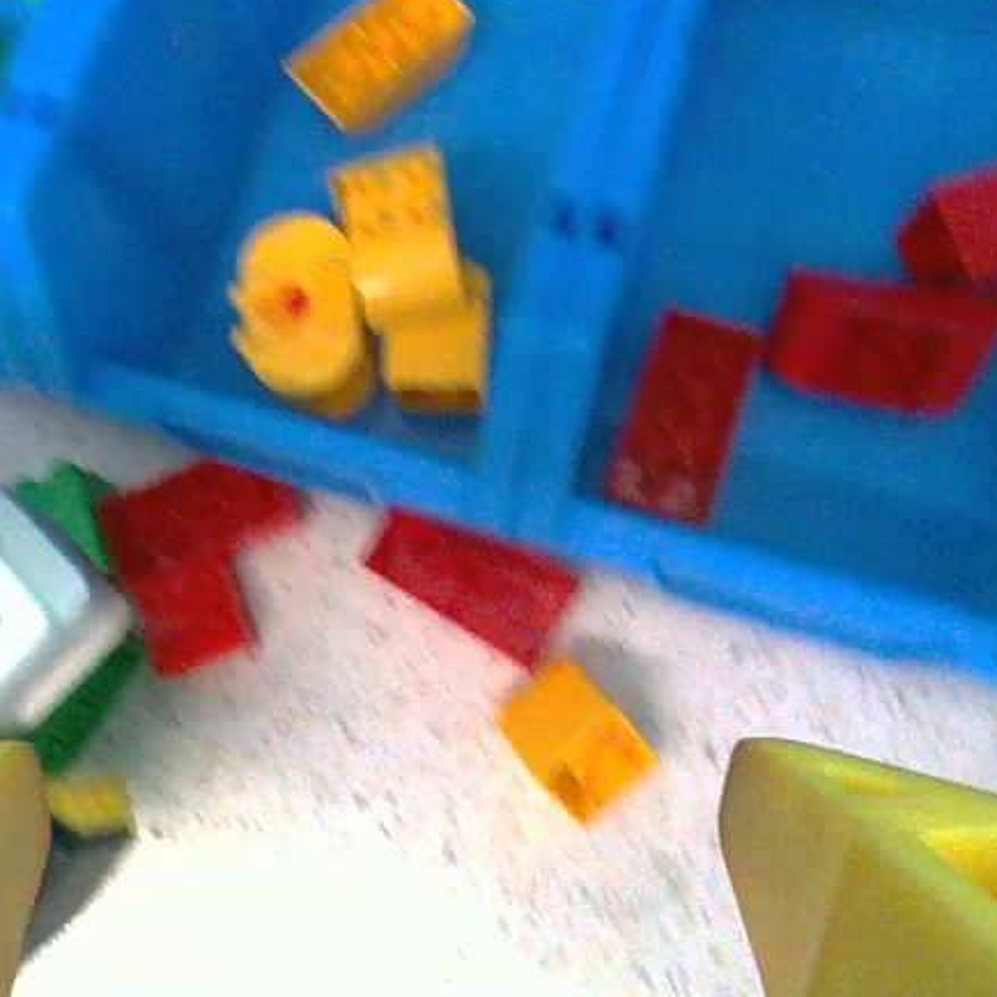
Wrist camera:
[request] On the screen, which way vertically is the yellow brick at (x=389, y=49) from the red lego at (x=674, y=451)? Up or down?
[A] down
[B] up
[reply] B
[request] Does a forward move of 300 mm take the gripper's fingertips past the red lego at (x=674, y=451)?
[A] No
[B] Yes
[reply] B
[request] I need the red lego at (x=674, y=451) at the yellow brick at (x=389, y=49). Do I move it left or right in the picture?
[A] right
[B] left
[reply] B
